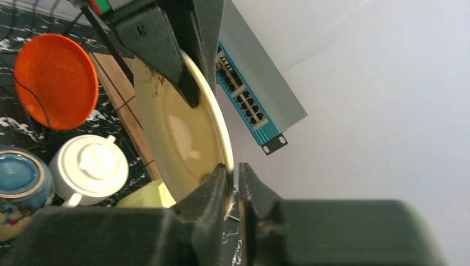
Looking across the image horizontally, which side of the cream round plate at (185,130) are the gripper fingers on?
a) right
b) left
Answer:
a)
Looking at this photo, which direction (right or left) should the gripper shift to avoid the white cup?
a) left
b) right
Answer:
b)
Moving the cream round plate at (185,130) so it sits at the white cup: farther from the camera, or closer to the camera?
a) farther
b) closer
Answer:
a)
